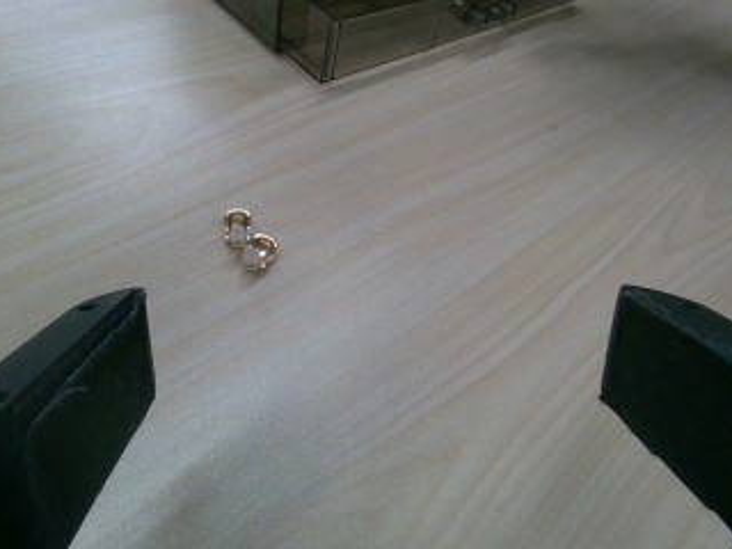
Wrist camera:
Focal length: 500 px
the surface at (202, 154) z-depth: 7.8 inches
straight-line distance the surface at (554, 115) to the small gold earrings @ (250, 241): 7.2 inches
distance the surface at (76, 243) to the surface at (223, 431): 3.3 inches
